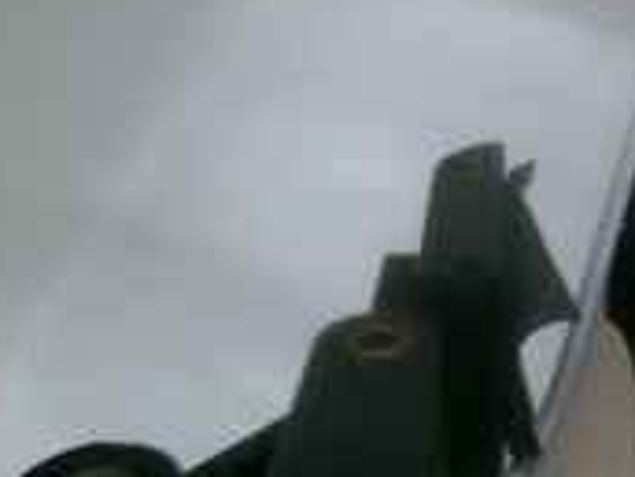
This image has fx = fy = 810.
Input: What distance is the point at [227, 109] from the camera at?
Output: It's 29.8 centimetres away.
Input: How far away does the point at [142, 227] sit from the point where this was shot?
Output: Looks like 28.0 centimetres.
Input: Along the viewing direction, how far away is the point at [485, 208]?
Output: 8.5 centimetres.
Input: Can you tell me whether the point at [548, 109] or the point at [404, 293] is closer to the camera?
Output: The point at [404, 293] sits closer.
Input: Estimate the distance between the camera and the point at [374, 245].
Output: Approximately 25.9 centimetres.
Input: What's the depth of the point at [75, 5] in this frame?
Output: I'd estimate 26.9 centimetres.
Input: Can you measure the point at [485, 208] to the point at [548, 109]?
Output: Approximately 20.2 centimetres.
